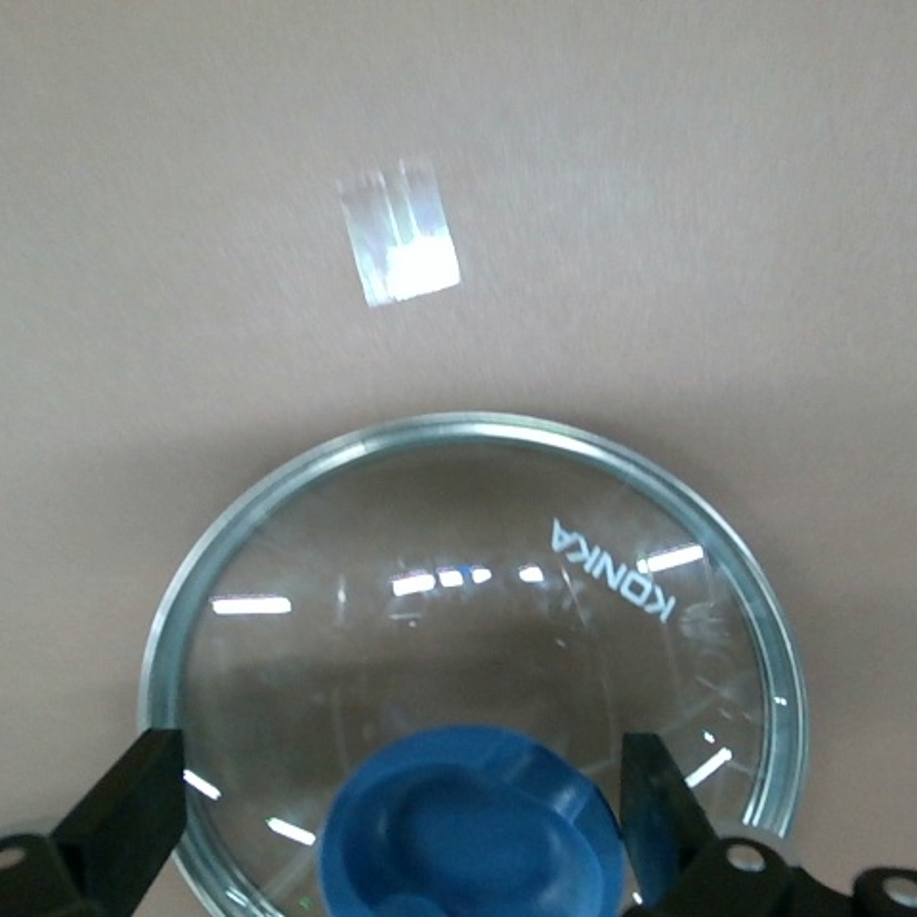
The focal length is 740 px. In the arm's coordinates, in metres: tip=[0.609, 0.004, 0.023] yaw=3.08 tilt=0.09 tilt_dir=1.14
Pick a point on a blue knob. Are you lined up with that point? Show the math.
Blue knob: at (476, 831)
Going straight down, the gripper lands at: (406, 746)
Gap right in the picture ≈ 0.015 m
Gap up in the picture ≈ -0.006 m
Picture right, in the arm's axes = (cos(yaw), sin(yaw)) = (cos(3.08), sin(3.08)) = (-0.998, 0.062)
Picture up, in the arm's axes = (-sin(yaw), cos(yaw)) = (-0.062, -0.998)
Move = gap right × picture right + gap up × picture up = 0.015 × (-0.998, 0.062) + (-0.006) × (-0.062, -0.998) = (-0.015, 0.007) m
New position = tip + move = (0.609, 0.004) + (-0.015, 0.007) = (0.594, 0.011) m
Distance to move = √((-0.015)² + 0.007²) = 0.017 m
Lined up (within 0.02 m)? 0.017 < 0.02, so yes
